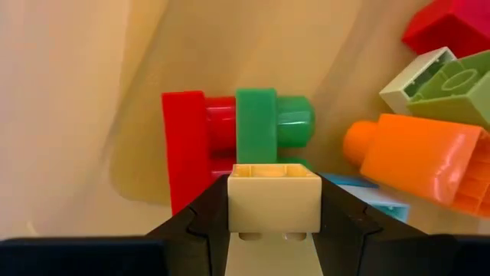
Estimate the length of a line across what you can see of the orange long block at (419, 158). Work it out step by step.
Real size ≈ 3.3 cm
Edge pixels: (414, 194), (425, 118)
Size in pixels = √((425 - 414)² + (194 - 118)²) = 77 px
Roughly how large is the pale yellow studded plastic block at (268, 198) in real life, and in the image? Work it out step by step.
Real size ≈ 3.2 cm
Edge pixels: (228, 198), (320, 198)
Size in pixels = 320 - 228 = 92 px
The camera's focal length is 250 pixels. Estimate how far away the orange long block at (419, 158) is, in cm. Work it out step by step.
Distance from the camera = focal length · real size / size in pixels = 250 · 3.3 / 77 = 10.7 cm
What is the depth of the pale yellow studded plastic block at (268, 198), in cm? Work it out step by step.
Distance from the camera = focal length · real size / size in pixels = 250 · 3.2 / 92 = 8.7 cm
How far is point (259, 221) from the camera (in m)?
0.085
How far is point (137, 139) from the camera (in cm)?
14.4
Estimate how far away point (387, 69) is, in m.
0.145
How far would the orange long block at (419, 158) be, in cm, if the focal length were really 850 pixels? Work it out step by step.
Distance from the camera = focal length · real size / size in pixels = 850 · 3.3 / 77 = 36.4 cm
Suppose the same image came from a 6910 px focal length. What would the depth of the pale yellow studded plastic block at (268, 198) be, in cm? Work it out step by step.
Distance from the camera = focal length · real size / size in pixels = 6910 · 3.2 / 92 = 240.3 cm
